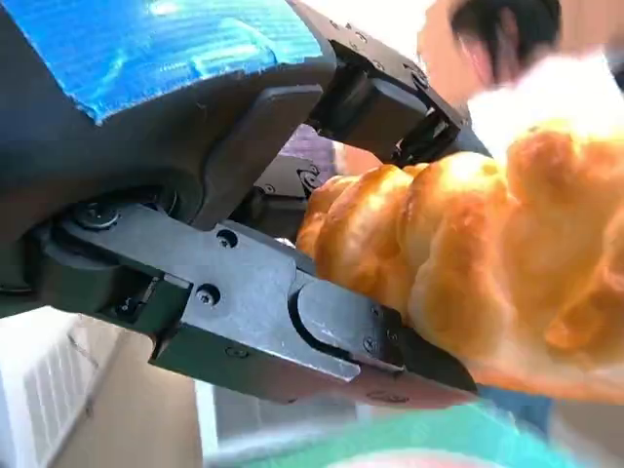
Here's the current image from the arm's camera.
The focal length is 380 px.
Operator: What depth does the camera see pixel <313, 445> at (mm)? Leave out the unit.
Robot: 402
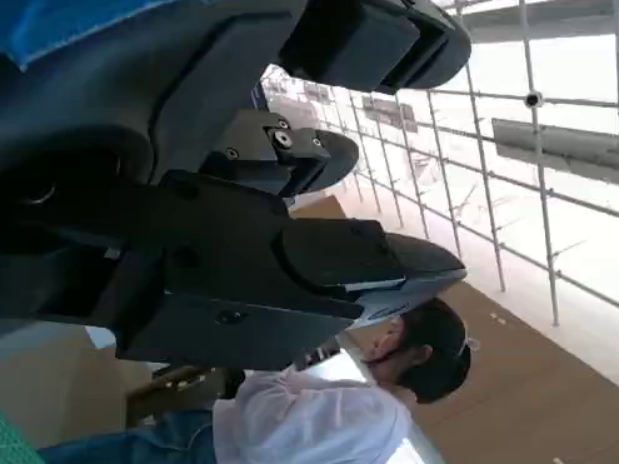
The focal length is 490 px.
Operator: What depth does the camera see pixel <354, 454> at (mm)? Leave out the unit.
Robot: 823
